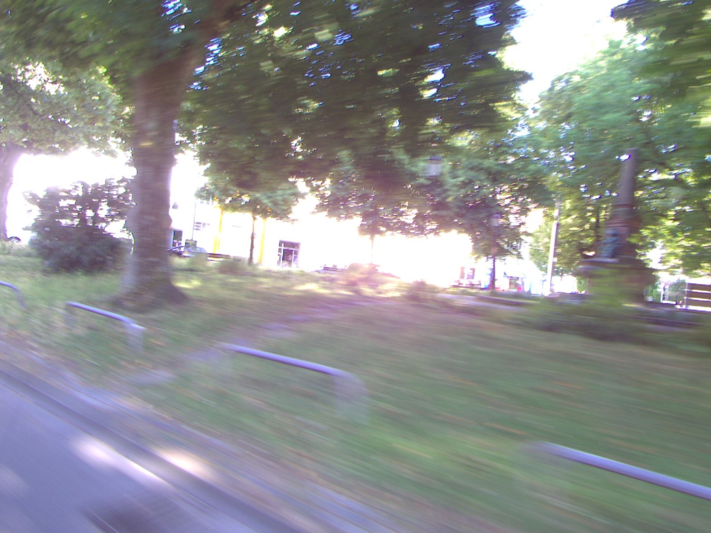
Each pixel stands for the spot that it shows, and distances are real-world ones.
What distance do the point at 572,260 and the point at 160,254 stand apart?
1192 inches

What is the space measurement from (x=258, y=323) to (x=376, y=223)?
16.1m

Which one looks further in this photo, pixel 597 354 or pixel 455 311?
pixel 455 311

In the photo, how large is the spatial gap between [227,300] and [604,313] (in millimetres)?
6361

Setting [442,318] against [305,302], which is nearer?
[442,318]

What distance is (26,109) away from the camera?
14.2m

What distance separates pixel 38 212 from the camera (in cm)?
1083

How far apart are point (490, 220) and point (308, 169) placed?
54.9 feet

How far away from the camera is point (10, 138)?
17539 millimetres

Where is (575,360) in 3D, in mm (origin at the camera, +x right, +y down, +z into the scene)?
(2662, 1097, 5217)

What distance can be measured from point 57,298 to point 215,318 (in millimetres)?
2834

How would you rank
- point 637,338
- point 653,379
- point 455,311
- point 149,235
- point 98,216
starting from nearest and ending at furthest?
point 653,379
point 637,338
point 149,235
point 455,311
point 98,216

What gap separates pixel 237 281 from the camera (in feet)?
37.0

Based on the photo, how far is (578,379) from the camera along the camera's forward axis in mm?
4806

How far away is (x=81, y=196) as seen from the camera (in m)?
10.5

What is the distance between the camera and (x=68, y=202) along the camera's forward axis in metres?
10.4

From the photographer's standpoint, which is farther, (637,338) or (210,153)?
(210,153)

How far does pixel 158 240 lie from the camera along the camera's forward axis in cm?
707

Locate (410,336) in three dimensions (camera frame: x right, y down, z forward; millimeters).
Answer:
(781, 953, 6177)

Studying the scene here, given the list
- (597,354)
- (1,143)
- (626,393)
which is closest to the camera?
(626,393)

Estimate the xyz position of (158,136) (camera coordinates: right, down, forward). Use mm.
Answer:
(-3115, -1977, 7077)

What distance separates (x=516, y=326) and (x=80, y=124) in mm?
16310

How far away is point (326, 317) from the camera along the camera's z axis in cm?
742
